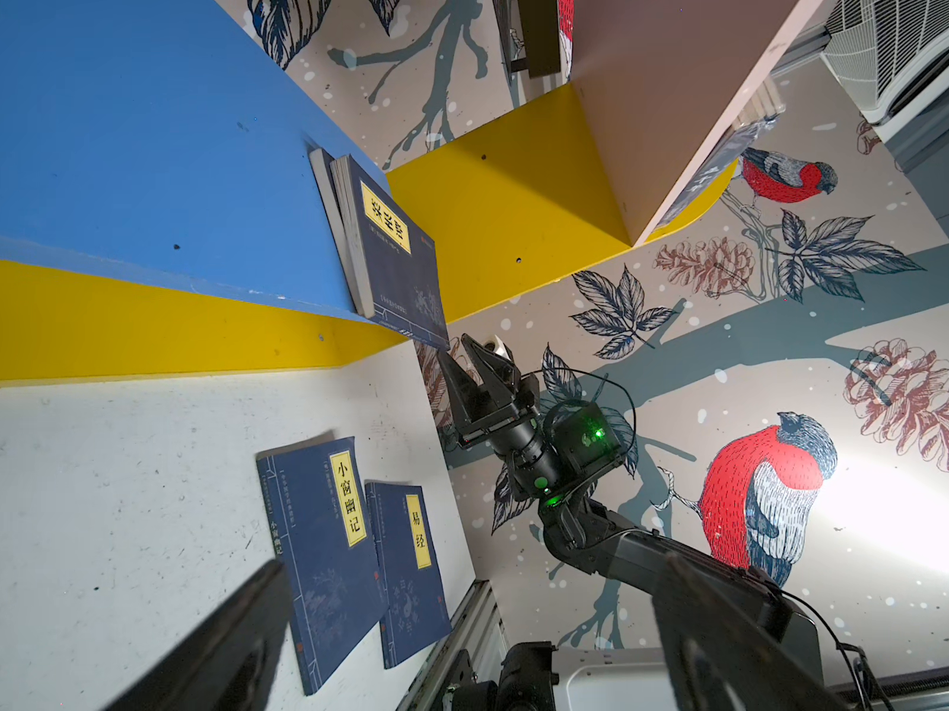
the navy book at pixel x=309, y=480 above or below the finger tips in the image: Above
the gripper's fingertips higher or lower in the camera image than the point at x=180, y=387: Lower
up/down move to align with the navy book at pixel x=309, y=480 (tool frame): Down 20 centimeters
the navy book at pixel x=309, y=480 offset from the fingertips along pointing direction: 24 centimeters
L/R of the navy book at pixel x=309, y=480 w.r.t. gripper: Left
